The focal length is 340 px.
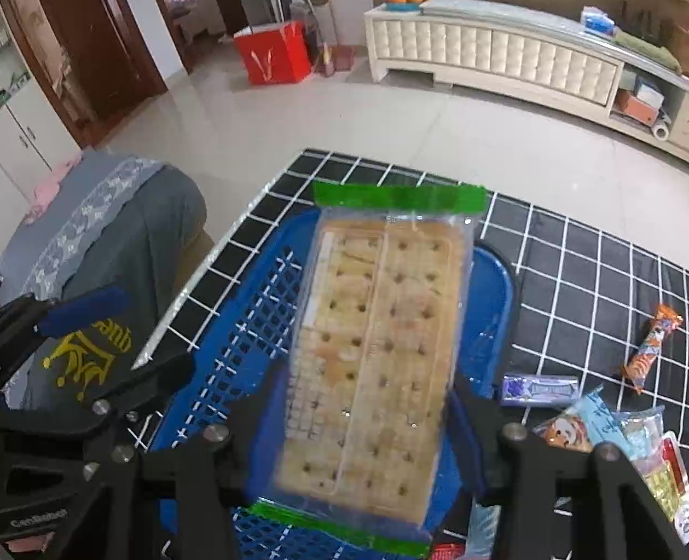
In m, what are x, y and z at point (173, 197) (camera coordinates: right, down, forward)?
(-0.354, -0.168, 0.610)

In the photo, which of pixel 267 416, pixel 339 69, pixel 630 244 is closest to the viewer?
pixel 267 416

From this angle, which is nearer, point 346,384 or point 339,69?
point 346,384

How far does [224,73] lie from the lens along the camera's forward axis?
6.713 ft

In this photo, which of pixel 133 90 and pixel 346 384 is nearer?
pixel 346 384

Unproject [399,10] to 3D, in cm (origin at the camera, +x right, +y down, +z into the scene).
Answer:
(22.5, -120.9, 112.3)

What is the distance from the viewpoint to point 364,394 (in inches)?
3.95

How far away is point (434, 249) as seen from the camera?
0.109m

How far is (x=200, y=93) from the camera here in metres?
1.912

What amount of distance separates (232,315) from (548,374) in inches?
11.06

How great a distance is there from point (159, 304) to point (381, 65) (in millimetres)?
1450

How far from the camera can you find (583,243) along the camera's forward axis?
1.073 ft

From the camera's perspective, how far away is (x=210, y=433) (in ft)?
0.236

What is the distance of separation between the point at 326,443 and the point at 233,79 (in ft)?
7.984

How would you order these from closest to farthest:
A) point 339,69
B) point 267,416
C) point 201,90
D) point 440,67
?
1. point 267,416
2. point 440,67
3. point 339,69
4. point 201,90

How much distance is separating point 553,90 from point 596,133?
0.884ft

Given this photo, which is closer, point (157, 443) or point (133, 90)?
point (157, 443)

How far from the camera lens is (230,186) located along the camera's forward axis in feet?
4.032

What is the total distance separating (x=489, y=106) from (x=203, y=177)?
1.280 meters

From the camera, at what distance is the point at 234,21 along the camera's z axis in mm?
2499

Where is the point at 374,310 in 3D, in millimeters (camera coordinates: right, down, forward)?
(10, 10, 109)

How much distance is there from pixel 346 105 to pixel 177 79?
1917 millimetres

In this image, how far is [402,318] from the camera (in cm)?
10.5
